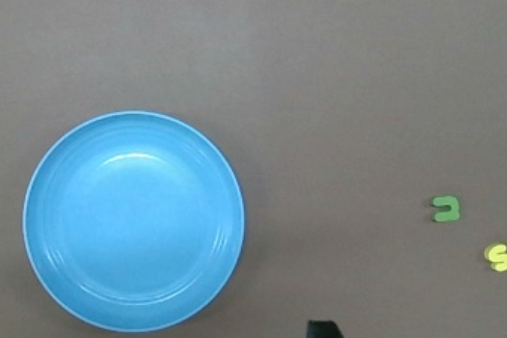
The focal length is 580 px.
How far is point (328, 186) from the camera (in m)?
0.550
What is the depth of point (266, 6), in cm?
55.5
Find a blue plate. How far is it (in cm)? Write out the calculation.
Position in the image: (133, 216)
Edge pixels: (24, 222), (243, 222)
Size in the image = 243 - 24 = 219 px
Actual size ≈ 19.8 cm
Distance from the camera = focal length · actual size / size in the image = 580 · 19.8 / 219 = 52.4 cm
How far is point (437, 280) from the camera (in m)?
0.548
